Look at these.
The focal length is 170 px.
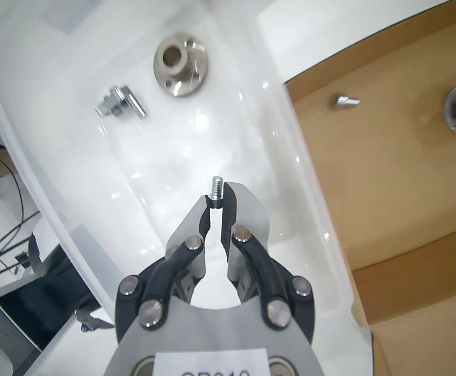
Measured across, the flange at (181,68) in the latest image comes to 5.6 cm.
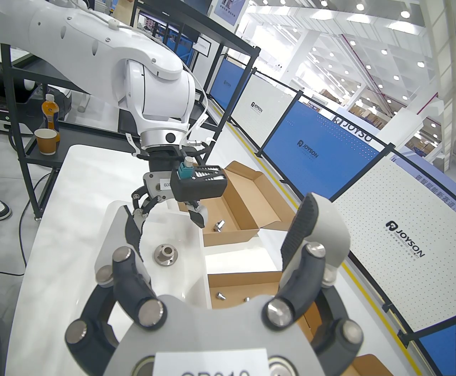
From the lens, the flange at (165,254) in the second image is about 38.0 cm away.
